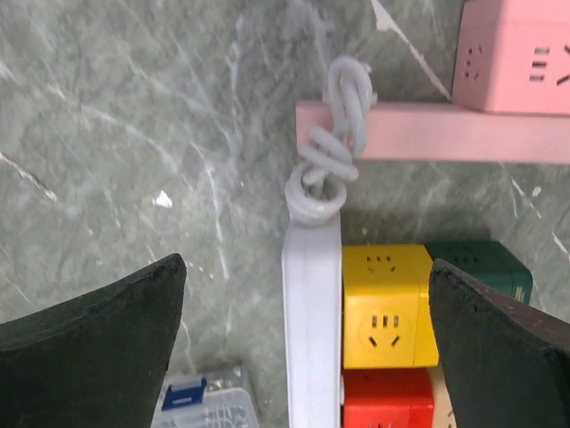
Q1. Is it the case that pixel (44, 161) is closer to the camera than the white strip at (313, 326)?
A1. Nope

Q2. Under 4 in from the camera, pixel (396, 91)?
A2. Nope

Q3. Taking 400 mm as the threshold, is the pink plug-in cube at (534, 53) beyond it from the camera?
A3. Nope

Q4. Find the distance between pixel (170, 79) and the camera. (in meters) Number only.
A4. 0.249

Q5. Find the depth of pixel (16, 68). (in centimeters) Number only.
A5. 24.6

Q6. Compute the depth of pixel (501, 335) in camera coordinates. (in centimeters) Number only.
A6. 8.4

